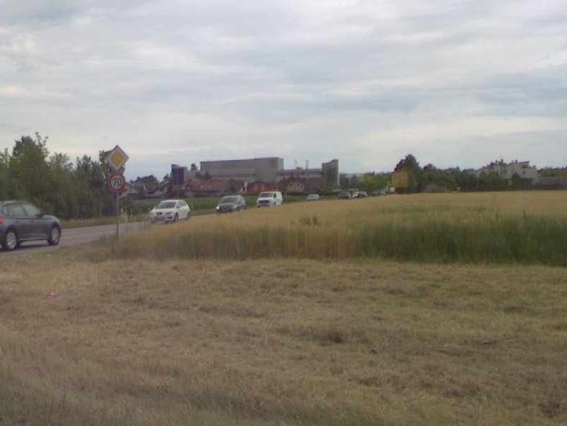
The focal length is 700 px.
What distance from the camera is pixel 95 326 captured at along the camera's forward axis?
8.49 meters

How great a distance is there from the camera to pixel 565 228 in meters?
16.7

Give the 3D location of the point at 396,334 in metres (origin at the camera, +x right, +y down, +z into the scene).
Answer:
(1.22, 1.31, 8.36)

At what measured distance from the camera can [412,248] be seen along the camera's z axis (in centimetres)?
1755

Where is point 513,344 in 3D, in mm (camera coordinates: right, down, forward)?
(2303, 1300, 7978)

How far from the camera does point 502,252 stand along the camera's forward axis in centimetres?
1654

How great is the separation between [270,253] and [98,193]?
161 ft

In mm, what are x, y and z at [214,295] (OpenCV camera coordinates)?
(-1106, 1238, 11067)

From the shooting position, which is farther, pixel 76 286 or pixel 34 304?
pixel 76 286

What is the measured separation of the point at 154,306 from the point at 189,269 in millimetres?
4731

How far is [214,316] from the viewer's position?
933cm

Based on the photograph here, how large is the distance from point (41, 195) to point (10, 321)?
48733 mm

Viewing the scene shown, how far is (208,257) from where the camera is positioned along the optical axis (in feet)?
56.0

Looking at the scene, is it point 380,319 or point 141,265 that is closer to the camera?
point 380,319

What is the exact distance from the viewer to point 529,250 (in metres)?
16.1

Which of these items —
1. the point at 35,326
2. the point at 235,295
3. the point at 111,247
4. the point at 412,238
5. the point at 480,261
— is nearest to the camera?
the point at 35,326

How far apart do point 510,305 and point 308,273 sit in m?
4.32

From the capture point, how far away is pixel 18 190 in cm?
5054

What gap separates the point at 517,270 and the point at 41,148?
4757 centimetres

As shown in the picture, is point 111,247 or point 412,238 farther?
point 111,247

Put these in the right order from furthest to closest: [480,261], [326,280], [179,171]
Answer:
[179,171]
[480,261]
[326,280]

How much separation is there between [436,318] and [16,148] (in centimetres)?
6097

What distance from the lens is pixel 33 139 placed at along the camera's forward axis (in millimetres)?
64539
